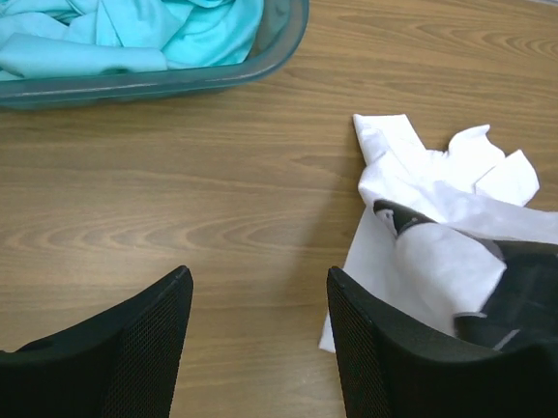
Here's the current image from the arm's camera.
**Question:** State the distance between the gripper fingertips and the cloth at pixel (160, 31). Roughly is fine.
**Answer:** 27 cm.

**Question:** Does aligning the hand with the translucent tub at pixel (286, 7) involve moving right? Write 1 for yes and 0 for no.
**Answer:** 1

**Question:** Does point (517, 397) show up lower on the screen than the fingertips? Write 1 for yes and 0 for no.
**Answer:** 1.

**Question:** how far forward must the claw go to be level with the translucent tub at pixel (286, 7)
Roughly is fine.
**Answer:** 26 cm.

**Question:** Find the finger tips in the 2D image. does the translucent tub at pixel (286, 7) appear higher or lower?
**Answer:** Higher.

